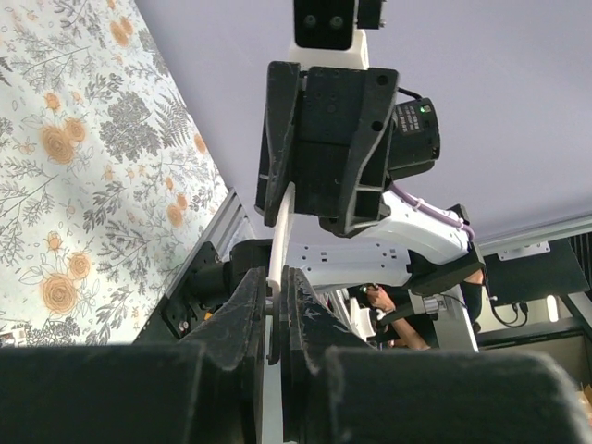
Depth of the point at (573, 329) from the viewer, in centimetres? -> 427.5 centimetres.
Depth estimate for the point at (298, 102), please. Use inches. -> 10.5 inches.
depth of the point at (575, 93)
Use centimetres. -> 71.8 centimetres.
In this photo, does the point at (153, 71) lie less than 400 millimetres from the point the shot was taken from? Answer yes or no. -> No.
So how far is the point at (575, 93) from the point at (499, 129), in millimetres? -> 131 millimetres.
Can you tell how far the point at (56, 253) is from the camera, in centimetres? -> 40.4 centimetres.
